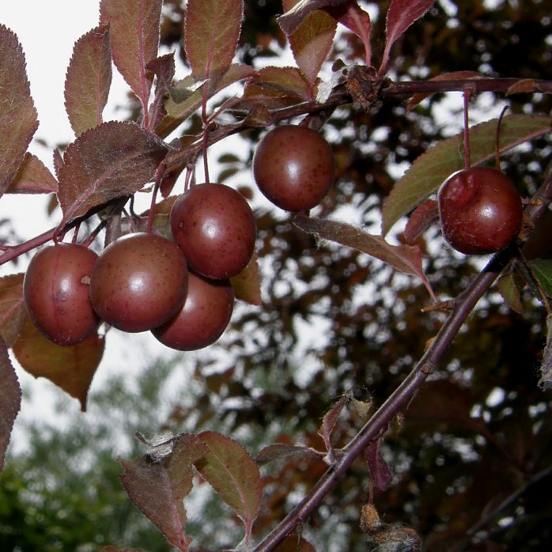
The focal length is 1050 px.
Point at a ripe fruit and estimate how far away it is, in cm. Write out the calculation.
Position in the image: (61, 293)
Endpoints: (57, 244), (65, 345)
Apparent size = √((65 − 57)² + (345 − 244)²) = 101 px
True size ≈ 2.5 cm
Distance from the camera = focal length × true size / apparent size = 1050 × 2.5 / 101 = 26.0 cm
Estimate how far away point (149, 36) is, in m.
0.281
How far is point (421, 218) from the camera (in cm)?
31.9
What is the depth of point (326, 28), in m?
0.296
